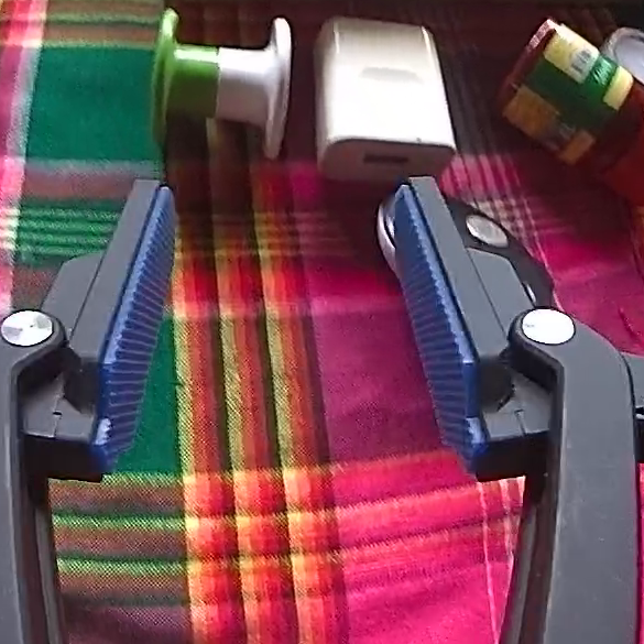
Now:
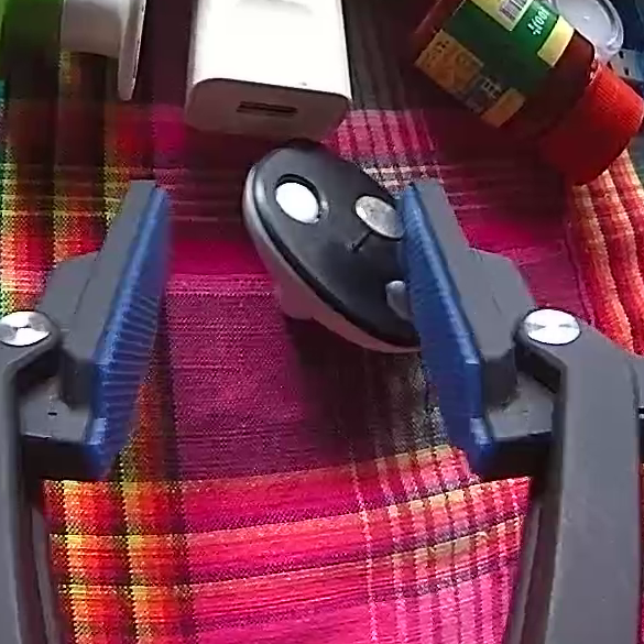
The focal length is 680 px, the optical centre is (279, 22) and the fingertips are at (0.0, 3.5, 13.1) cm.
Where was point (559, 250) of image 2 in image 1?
[628, 264]
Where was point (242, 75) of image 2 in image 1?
[366, 133]
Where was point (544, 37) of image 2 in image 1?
[608, 86]
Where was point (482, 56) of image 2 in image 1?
[558, 105]
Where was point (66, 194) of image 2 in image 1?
[225, 238]
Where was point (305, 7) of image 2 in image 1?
[412, 73]
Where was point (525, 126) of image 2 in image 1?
[596, 161]
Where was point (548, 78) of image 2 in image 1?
[613, 120]
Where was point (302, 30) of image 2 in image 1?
[411, 93]
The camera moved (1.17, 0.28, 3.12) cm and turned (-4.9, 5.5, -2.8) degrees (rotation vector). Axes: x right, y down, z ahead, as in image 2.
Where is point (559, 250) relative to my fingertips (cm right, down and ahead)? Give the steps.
Match in image 1: (628, 264)
Lens distortion: too large to triangulate
Depth ≈ 14.7 cm
Right of the camera ≈ 6.7 cm
Down from the camera ≈ 5.5 cm
Offset = (right, down, depth) − fingertips = (6.7, 5.5, 14.7) − (0.0, 3.5, 13.1) = (6.7, 2.0, 1.6) cm
Is that point where the fingertips would close? no
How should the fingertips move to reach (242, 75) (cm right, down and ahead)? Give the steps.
Match in image 1: (366, 133)
Lens distortion: small
With the camera's turn undone = (366, 133) rotated by (4.9, -5.5, 2.8) degrees = (296, 76)
Parallax in x = 296 − 242 = 54 px
Pixels from centre = 296 − 279 = 17 px
Depth = (focal length × move right − pixels from centre × move ahead) / parallax = (680 × 1.17 − 17 × 3.12) / 54 = (795.6 − 53.04) / 54 = 742.56 / 54 = 13.8 cm
Right of the camera = (x − centre x) × depth / focal length = (242 − 279) × 13.8 / 680 = -0.8 cm
Down from the camera = (y − centre y) × depth / focal length = (75 − 22) × 13.8 / 680 = 1.1 cm
Offset = (right, down, depth) − fingertips = (-0.8, 1.1, 13.8) − (0.0, 3.5, 13.1) = (-0.8, -2.4, 0.7) cm
Is that point where the fingertips would close? no
